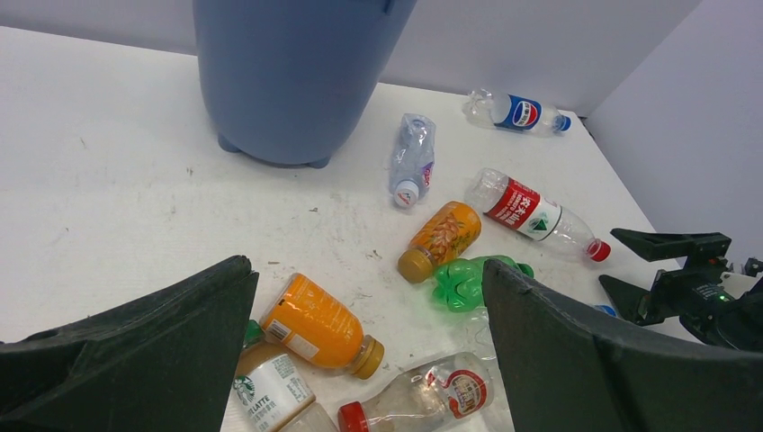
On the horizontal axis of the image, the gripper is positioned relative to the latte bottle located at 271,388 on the right.
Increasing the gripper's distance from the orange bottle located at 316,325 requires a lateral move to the right.
